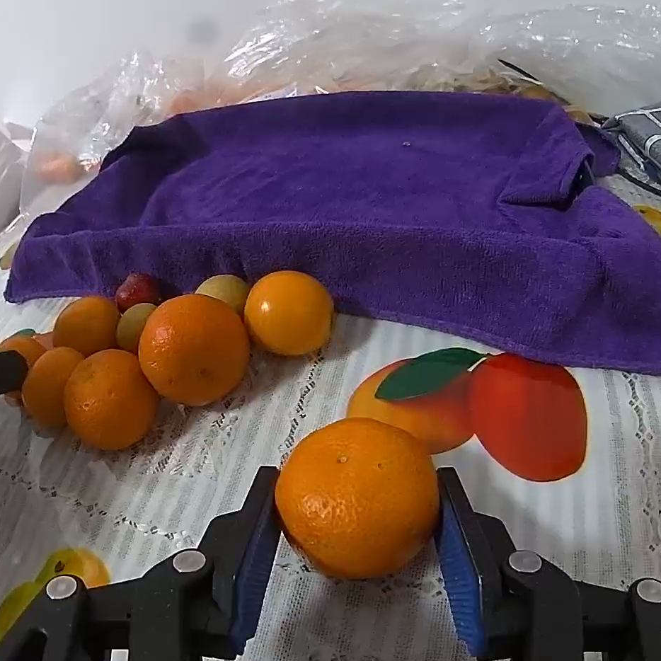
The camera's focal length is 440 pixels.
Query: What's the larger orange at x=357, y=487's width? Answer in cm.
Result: 3.8 cm
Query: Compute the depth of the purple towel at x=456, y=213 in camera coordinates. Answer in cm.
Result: 21.2 cm
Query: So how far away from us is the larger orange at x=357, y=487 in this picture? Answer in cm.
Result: 9.4 cm
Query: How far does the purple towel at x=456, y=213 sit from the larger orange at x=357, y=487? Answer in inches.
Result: 6.6 in
